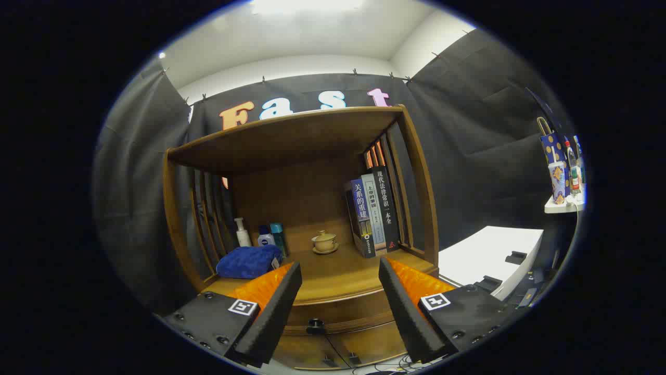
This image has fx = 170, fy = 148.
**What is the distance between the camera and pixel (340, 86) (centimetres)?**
approx. 89.5 cm

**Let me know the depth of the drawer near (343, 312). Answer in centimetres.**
approx. 26.8 cm

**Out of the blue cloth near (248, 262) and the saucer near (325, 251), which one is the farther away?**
the saucer

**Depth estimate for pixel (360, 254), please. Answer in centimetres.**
approx. 49.1 cm

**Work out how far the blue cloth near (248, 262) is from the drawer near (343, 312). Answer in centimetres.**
approx. 29.0 cm

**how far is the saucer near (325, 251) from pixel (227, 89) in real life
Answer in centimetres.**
approx. 143.1 cm

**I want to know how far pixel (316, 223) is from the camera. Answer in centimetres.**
approx. 64.9 cm

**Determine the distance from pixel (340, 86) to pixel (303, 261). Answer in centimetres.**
approx. 112.8 cm

